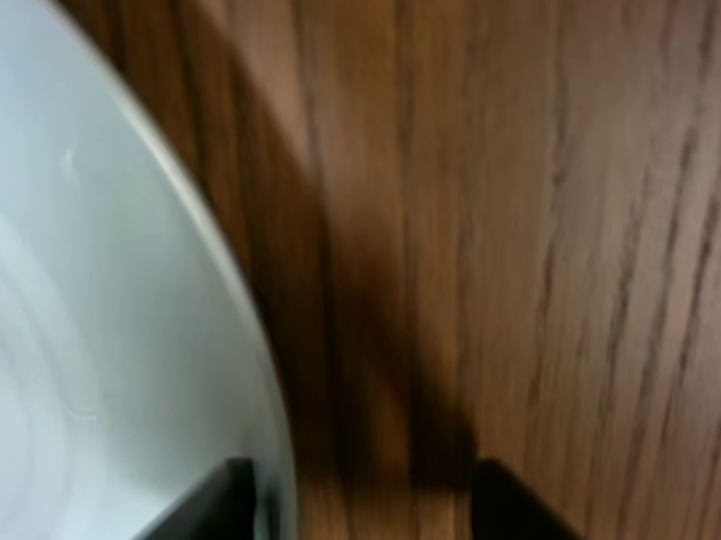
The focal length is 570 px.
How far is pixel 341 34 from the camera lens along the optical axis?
0.247 ft

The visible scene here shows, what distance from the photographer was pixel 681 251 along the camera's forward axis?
0.08 m

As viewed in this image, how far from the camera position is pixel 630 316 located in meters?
0.09

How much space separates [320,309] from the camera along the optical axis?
90 mm

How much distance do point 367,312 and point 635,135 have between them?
46 mm

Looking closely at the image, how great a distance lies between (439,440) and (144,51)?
76 mm

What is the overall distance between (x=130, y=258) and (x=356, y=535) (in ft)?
0.22

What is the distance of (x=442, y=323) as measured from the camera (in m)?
0.09

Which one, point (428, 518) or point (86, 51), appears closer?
point (86, 51)

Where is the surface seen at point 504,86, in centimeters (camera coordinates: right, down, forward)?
(1.9, -2.4, 7.7)

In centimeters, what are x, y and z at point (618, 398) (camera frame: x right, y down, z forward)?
(4.2, 2.1, 9.3)

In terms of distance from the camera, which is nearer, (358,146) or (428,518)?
(358,146)

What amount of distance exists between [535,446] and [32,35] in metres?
0.10

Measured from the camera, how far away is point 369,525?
0.11m

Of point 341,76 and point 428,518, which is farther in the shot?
point 428,518

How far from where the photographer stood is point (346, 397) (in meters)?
0.10

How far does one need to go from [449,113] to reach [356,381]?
0.04m

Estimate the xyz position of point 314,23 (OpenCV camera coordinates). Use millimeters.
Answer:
(-6, -32, 75)

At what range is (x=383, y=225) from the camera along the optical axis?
84mm

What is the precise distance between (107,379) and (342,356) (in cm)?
3.8

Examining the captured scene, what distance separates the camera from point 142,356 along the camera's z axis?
3.46 inches
